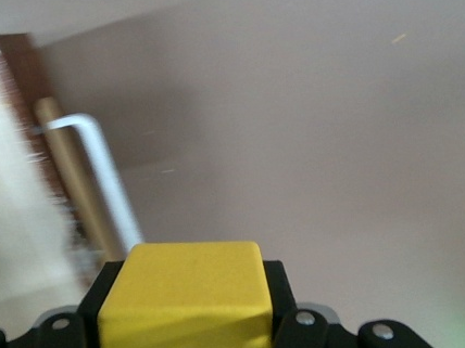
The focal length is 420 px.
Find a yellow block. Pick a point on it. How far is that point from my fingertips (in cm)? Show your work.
Where the fingertips would meet: at (193, 281), depth ≈ 16.4 cm
Yellow block: at (186, 313), depth ≈ 11.3 cm
Forward = object depth - fingertip depth = 11.3 - 16.4 = -5.1 cm
Right of the fingertips ≈ 0.1 cm
Down from the fingertips ≈ -1.0 cm
Straight-line distance = √(forward² + right² + down²) = √((-5.1)² + 0.1² + (-1.0)²) = 5.2 cm
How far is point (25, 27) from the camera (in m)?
0.475
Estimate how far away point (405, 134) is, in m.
0.504
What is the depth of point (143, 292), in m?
0.123
